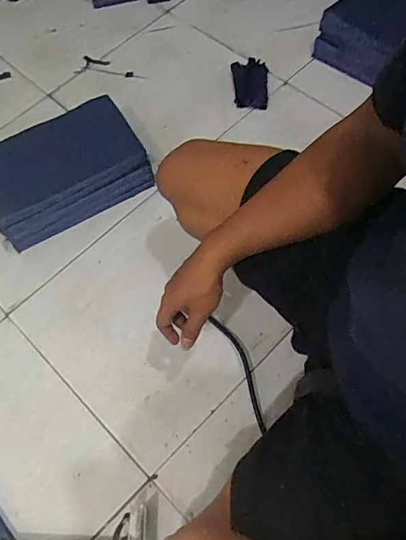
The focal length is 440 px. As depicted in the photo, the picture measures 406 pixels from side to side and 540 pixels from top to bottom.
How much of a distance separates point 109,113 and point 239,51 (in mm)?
424

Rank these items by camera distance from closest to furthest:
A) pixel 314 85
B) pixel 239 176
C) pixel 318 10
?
pixel 239 176 → pixel 314 85 → pixel 318 10

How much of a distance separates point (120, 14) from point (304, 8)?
0.47m

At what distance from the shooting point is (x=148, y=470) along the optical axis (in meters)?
0.68

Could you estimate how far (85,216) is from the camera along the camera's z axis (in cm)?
89.7

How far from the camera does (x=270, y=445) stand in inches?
18.77

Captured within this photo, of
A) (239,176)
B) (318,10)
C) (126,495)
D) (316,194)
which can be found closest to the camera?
(316,194)

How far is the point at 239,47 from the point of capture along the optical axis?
1125 millimetres

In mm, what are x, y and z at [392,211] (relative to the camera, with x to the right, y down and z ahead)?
(196, -60, 465)

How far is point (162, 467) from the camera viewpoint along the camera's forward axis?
2.248 feet

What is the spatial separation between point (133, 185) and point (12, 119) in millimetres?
387

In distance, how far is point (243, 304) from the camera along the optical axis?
788 millimetres

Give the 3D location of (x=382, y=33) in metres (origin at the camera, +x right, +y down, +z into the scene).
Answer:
(0.390, -0.514, 0.997)

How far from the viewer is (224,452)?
694 millimetres

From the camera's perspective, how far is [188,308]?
0.55 m

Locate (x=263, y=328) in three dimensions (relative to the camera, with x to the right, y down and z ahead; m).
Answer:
(0.107, 0.104, 0.773)

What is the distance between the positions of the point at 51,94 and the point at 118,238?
46.6cm

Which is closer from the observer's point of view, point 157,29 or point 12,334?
point 12,334

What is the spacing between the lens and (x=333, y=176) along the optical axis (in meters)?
0.47

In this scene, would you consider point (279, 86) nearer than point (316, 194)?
No

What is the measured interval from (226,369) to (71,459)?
0.29 m

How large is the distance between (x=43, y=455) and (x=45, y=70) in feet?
3.05
